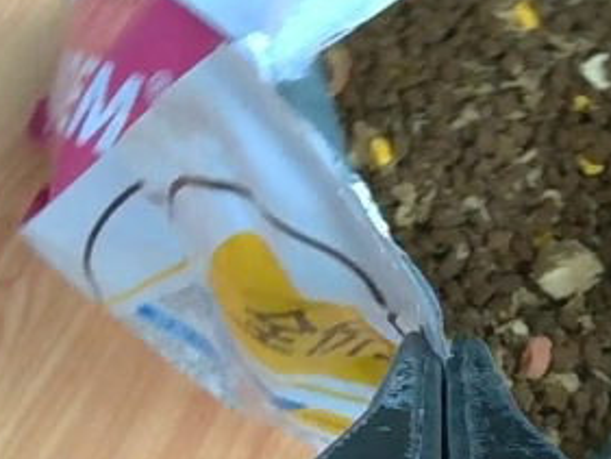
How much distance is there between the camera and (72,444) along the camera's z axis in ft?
1.16

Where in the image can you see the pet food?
[583,214]

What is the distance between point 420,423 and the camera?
105 mm

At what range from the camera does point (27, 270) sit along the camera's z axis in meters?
0.37

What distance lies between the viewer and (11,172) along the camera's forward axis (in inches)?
14.71

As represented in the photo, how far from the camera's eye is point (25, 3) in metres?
0.39

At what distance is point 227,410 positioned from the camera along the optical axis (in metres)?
0.38

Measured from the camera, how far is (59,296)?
0.37 meters
